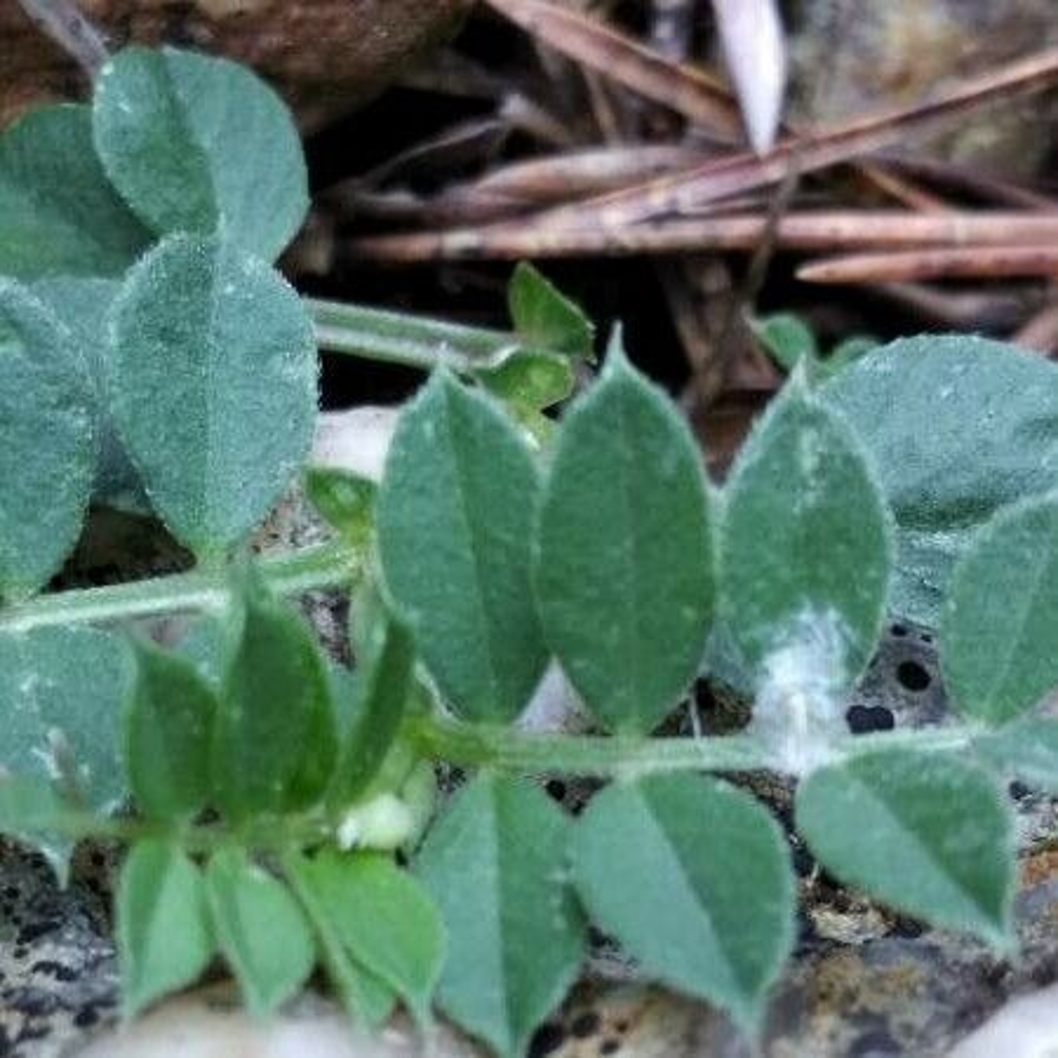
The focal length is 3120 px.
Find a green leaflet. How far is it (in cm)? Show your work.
Position in the image: (624, 551)
Edges: (619, 353), (628, 730)
Span in the image = √((628 − 619)² + (730 − 353)²) = 377 px
Real span ≈ 1.1 cm
Distance from the camera = focal length × real span ÷ span in the image = 3120 × 1.1 ÷ 377 = 9.1 cm
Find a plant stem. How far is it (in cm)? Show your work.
Position in the image: (638, 751)
Edges: (412, 741), (962, 746)
Span in the image = √((962 − 412)² + (746 − 741)²) = 550 px
Real span ≈ 1.6 cm
Distance from the camera = focal length × real span ÷ span in the image = 3120 × 1.6 ÷ 550 = 9.1 cm
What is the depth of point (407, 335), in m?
0.118
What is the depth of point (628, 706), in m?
0.092
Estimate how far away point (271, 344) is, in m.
0.102
